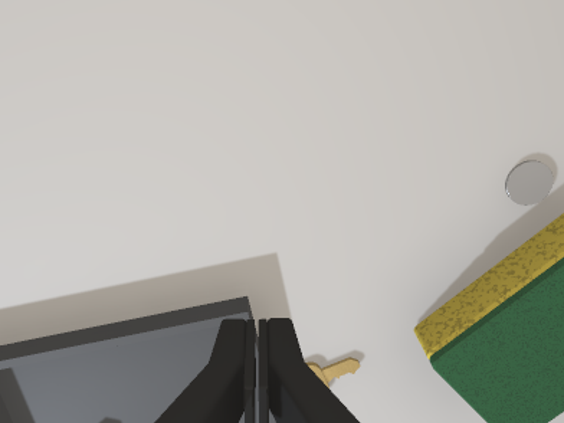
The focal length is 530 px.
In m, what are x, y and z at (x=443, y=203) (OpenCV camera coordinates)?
(0.071, -0.004, 0.239)

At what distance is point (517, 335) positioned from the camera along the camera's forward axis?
0.757ft

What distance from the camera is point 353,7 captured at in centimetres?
20.7

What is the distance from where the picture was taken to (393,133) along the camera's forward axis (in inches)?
8.91

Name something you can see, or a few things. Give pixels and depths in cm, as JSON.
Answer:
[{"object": "coin", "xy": [528, 183], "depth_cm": 23.6}, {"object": "sponge", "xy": [551, 323], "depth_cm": 22.9}, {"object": "tray", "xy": [120, 407], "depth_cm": 26.4}]

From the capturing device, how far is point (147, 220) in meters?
0.23

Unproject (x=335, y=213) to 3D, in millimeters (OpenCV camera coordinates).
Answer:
(23, 1, 238)

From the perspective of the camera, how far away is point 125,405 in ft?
0.86

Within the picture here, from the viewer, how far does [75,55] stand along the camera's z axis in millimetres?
206

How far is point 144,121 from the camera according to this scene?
0.22 meters

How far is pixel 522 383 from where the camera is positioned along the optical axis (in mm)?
240
